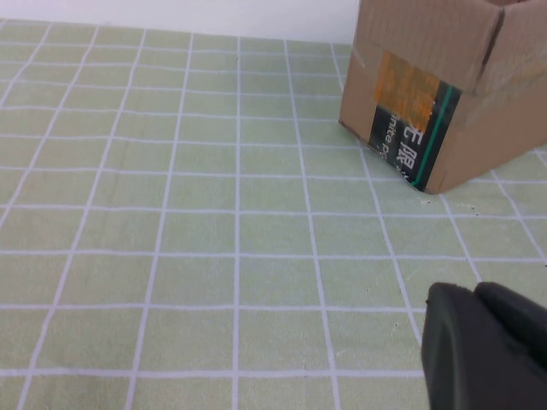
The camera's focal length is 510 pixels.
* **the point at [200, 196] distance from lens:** 39 centimeters.
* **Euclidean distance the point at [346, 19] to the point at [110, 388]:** 47 centimeters.
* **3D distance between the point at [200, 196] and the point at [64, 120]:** 17 centimeters.
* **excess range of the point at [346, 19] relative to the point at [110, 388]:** 31 centimeters.
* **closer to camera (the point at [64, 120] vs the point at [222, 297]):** The point at [222, 297].
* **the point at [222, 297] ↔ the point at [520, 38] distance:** 25 centimeters.
